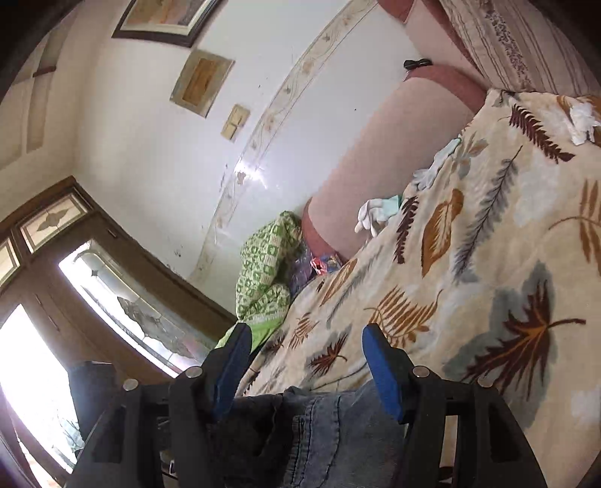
If you measured from the camera, would the point at column 372, row 116 or the point at column 203, row 186 be closer? Answer in JSON.
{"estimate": "point at column 372, row 116"}
If you measured from the camera, would the point at column 438, row 95 or the point at column 390, row 110 be closer? Answer in JSON.
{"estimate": "point at column 438, row 95"}
If you measured from the camera, would the point at column 172, row 305 or the point at column 310, row 196 be closer? Answer in JSON.
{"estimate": "point at column 310, row 196"}
What's the straight distance from the point at column 372, row 116 over to the point at column 203, row 186? Use cm. Answer in JSON.
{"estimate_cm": 90.0}
In the actual world, the point at column 310, row 196 is how far from the point at column 496, row 225? Use cm. Answer in JSON.
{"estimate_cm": 84.5}
Distance of the point at column 496, row 225 from the lens? Use cm. Answer in JSON.
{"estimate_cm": 22.3}
Estimate the real-world distance between the point at column 390, row 110 and the point at column 172, row 305. Use cm. Answer in JSON.
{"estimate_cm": 149.9}
